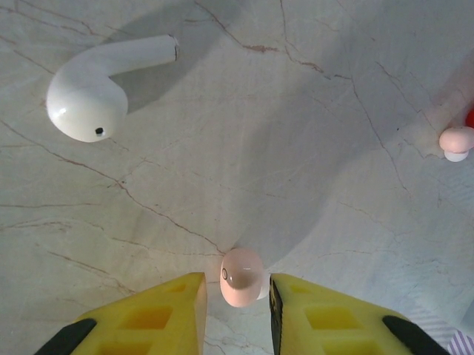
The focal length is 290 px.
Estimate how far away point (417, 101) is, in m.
0.144
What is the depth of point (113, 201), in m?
0.078
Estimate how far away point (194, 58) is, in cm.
7.7
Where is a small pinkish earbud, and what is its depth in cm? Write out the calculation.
Location: (242, 278)
Opposite edges: (228, 252), (254, 301)
Size in pixels = sqrt((254 - 228)**2 + (301 - 252)**2) = 55 px
Physical size ~ 1.9 cm
Depth = focal length * physical size / size in pixels = 290 * 1.9 / 55 = 10.0 cm
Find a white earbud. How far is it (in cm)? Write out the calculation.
Location: (96, 96)
Opposite edges: (63, 132), (137, 39)
Size in pixels = sqrt((137 - 63)**2 + (132 - 39)**2) = 119 px
Physical size ~ 2.7 cm
Depth = focal length * physical size / size in pixels = 290 * 2.7 / 119 = 6.6 cm
